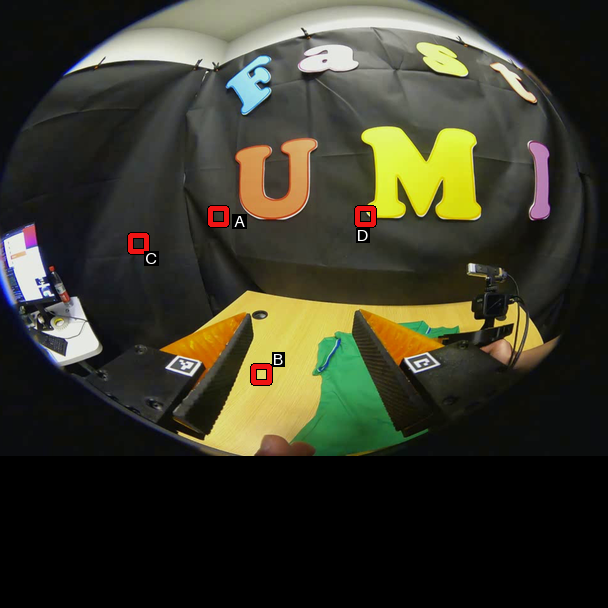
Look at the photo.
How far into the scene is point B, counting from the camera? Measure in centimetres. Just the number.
32.9

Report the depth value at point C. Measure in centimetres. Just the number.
49.6

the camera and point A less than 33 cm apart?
no

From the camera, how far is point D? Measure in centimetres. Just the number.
54.1

